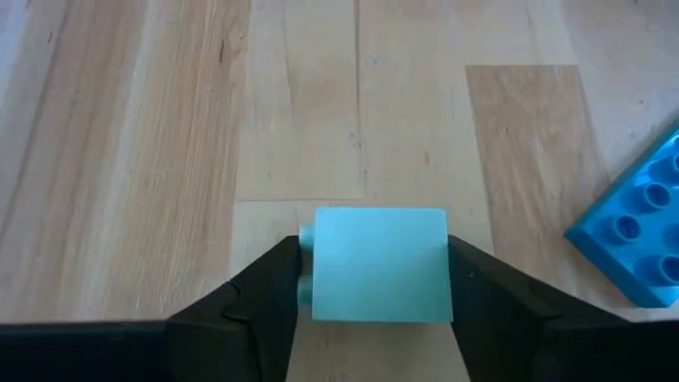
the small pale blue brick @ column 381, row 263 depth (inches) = 3.8
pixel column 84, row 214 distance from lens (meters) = 0.115
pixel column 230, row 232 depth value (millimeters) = 114
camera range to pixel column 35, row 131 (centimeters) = 12.4
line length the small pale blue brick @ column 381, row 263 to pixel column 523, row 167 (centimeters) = 6.9
